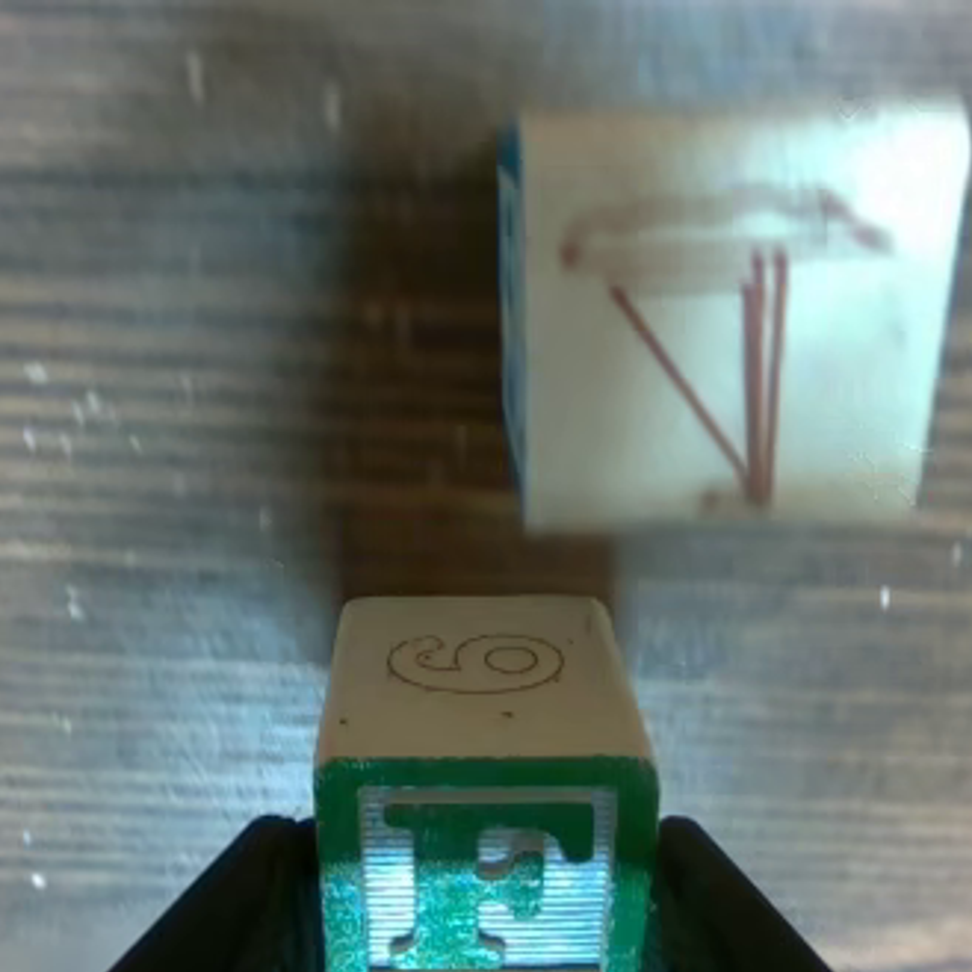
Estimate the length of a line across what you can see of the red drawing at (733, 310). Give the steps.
Actual size ≈ 1.6 cm
Edge pixels: (661, 367), (855, 216)
Apparent size = sqrt((855 - 661)^2 + (367 - 216)^2) = 246 px
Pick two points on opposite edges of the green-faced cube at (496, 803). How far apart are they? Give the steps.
Actual size ≈ 2.9 cm
Edge pixels: (317, 803), (654, 803)
Apparent size = 654 - 317 = 337 px
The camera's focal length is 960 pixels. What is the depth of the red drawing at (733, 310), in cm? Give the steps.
Depth = focal length * actual size / apparent size = 960 * 1.6 / 246 = 6.2 cm
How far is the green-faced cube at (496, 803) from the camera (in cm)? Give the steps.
Depth = focal length * actual size / apparent size = 960 * 2.9 / 337 = 8.3 cm
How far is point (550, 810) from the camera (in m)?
0.08
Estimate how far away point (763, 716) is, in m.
0.12
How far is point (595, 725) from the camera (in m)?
0.09
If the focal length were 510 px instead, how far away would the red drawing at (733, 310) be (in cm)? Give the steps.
Depth = focal length * actual size / apparent size = 510 * 1.6 / 246 = 3.3 cm
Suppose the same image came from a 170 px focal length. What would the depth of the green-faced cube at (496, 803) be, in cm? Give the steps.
Depth = focal length * actual size / apparent size = 170 * 2.9 / 337 = 1.5 cm
